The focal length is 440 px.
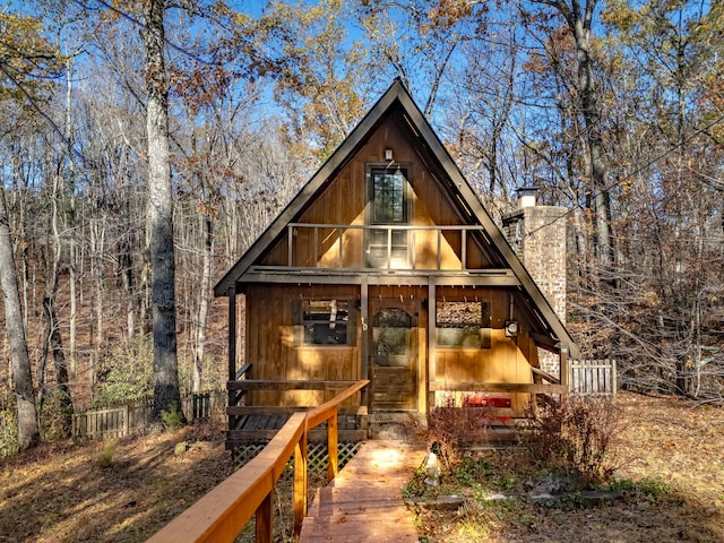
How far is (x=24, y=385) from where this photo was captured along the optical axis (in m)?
12.3

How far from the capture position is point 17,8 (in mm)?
10992

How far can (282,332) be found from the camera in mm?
10039

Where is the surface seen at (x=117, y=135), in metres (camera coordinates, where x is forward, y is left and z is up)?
(21.16, 11.86, 6.60)

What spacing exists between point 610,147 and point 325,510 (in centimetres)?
2048

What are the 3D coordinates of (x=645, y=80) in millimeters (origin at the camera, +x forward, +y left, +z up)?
(18984, -12309, 8280)

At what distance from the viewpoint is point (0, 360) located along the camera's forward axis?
21.0 metres

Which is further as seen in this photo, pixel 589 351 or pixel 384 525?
pixel 589 351

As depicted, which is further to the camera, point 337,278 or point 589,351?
point 589,351

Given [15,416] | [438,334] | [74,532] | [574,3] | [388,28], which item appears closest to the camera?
[74,532]

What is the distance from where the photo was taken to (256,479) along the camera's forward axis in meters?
1.86

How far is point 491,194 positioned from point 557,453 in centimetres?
1834

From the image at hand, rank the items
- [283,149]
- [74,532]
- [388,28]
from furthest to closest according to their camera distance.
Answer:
[283,149], [388,28], [74,532]

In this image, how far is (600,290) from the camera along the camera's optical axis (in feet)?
49.9

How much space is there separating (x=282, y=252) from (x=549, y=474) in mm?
6710

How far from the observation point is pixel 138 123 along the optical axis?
2222 cm

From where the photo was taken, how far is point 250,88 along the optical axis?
1875cm

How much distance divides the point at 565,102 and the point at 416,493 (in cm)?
2075

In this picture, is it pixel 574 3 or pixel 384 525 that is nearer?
pixel 384 525

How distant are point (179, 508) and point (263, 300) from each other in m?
4.32

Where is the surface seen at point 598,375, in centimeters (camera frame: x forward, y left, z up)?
(1291, -700, -306)

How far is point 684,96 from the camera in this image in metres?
16.8

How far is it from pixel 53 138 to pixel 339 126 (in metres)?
13.1
